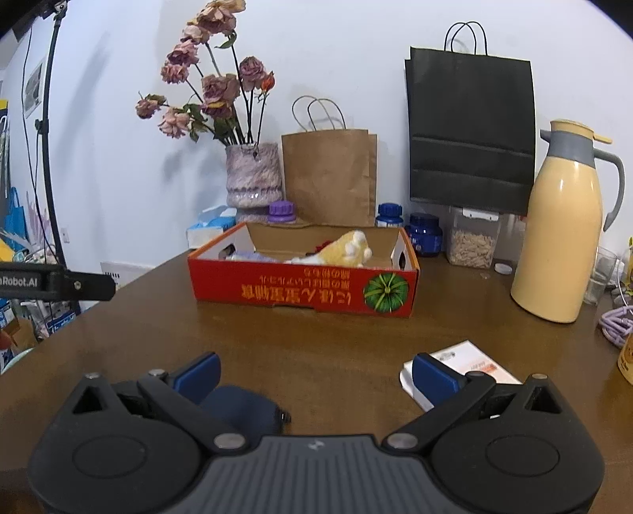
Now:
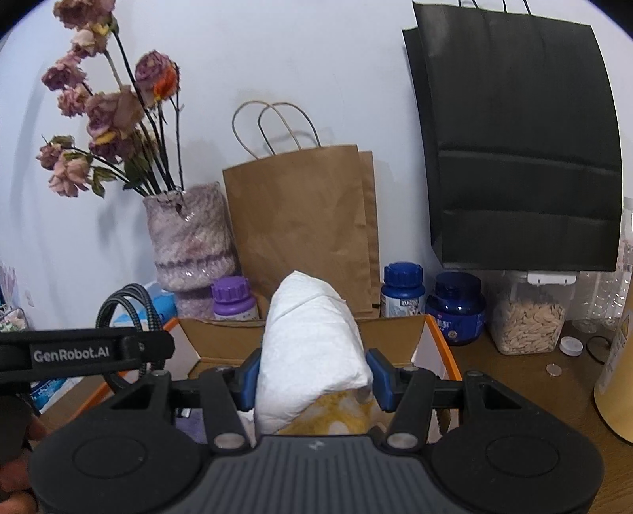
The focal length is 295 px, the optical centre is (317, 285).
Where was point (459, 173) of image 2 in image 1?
[422, 149]
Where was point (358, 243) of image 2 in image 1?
[363, 186]
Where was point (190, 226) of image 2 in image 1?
[260, 167]
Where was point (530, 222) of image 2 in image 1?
[464, 179]
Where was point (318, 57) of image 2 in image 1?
[349, 71]
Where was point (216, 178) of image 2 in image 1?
[275, 141]
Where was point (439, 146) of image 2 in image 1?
[413, 134]
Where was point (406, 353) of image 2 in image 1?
[388, 252]
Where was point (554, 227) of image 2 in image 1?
[481, 184]
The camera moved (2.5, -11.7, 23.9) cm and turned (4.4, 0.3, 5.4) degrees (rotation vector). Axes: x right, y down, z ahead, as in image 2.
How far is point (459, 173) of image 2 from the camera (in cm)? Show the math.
In image 1: (422, 149)
Lens distortion: too large to triangulate
Estimated depth ≈ 26.1 cm
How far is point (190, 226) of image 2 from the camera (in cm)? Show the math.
In image 1: (260, 167)
Lens distortion: too large to triangulate
Estimated depth ≈ 36.9 cm
